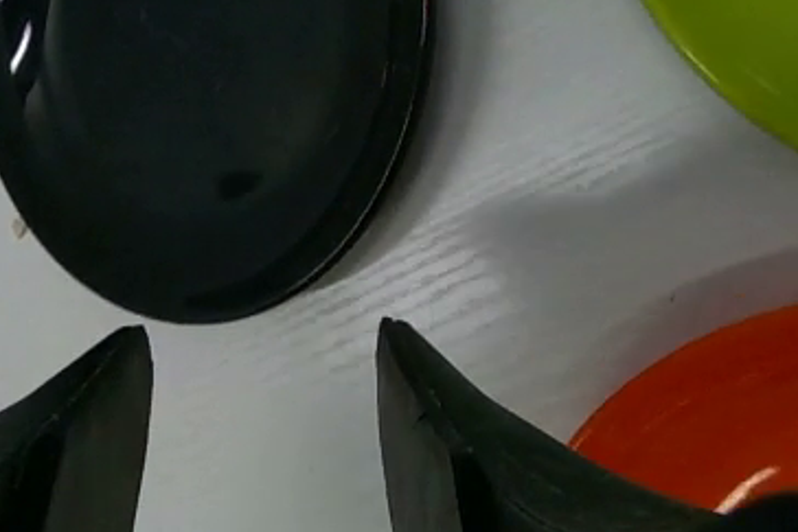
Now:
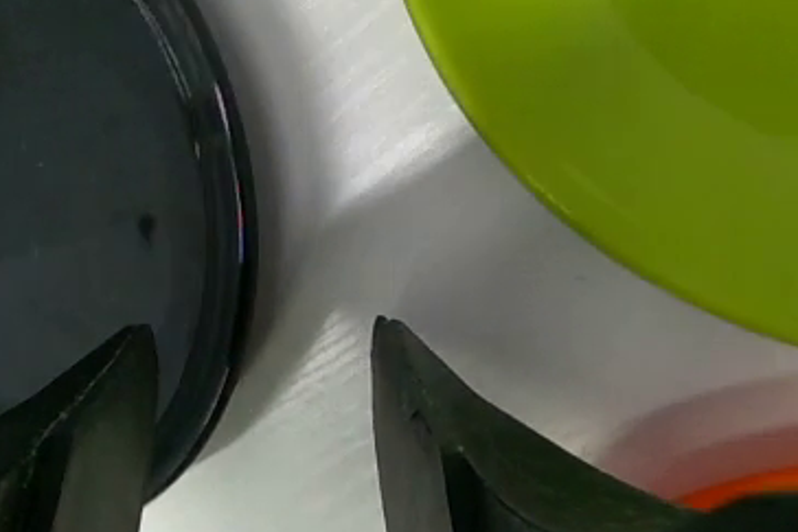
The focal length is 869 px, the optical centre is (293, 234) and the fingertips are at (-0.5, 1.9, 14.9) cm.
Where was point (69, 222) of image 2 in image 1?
[250, 71]
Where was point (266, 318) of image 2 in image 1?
[410, 176]
